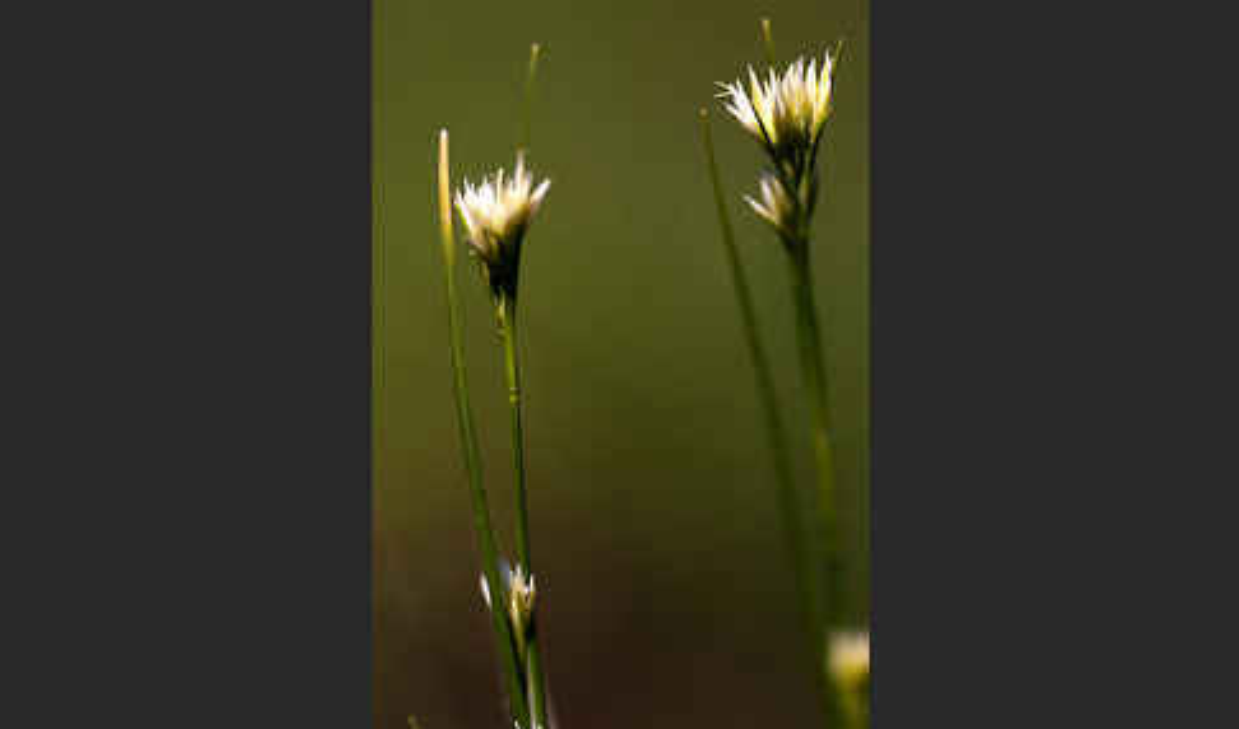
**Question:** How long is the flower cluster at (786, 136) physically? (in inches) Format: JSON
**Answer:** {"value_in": 0.7}

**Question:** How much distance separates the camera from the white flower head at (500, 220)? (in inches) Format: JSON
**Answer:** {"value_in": 7.8}

